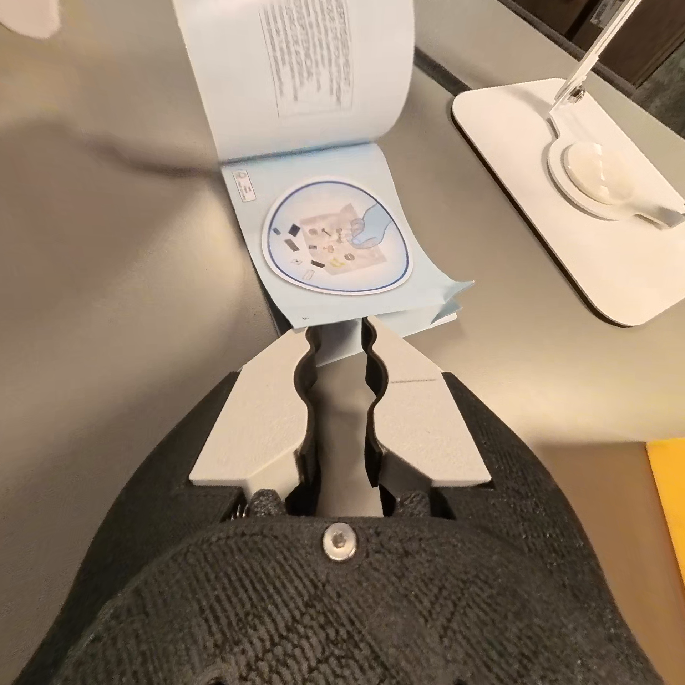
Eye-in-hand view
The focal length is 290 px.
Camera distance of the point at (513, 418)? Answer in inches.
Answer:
6.3 in.
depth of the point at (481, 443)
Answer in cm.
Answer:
7.2 cm.
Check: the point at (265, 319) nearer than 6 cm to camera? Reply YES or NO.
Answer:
NO.
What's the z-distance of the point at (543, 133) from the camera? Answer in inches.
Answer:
9.6 in.
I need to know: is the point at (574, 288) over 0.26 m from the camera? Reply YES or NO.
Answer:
NO.
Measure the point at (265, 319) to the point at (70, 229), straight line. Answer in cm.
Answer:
11.0 cm.
